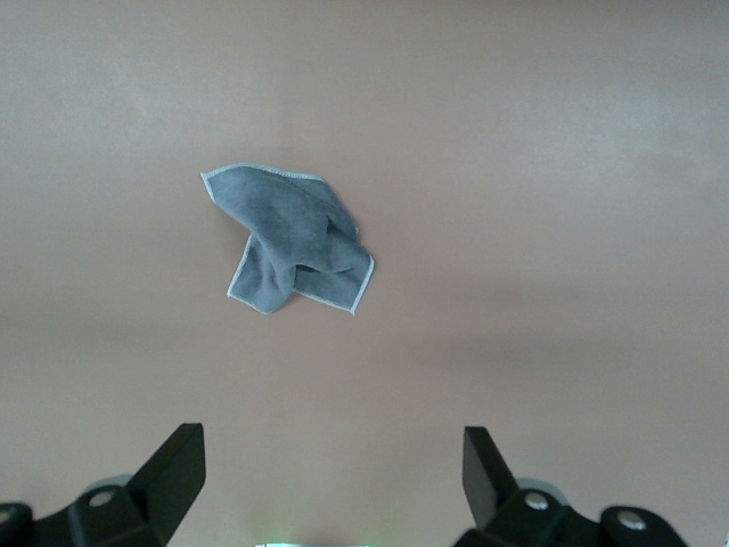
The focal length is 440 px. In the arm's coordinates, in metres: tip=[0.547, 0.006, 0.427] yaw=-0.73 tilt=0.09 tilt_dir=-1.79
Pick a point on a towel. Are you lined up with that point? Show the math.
Towel: at (304, 250)
Spot straight below the gripper: (341, 261)
Error right in the picture: about -0.043 m
Error up in the picture: about 0.019 m
Picture right, in the arm's axes = (cos(yaw), sin(yaw)) = (cos(-0.73), sin(-0.73)) = (0.745, -0.667)
Picture up, in the arm's axes = (-sin(yaw), cos(yaw)) = (0.667, 0.745)
Move = error right * picture right + error up * picture up = -0.043 * (0.745, -0.667) + 0.019 * (0.667, 0.745) = (-0.019, 0.043) m
New position = tip + move = (0.547, 0.006) + (-0.019, 0.043) = (0.528, 0.049) m
Length of the move = sqrt((-0.019)^2 + 0.043^2) = 0.047 m
Lined up (within 0.02 m)? 0.047 >= 0.02, so no
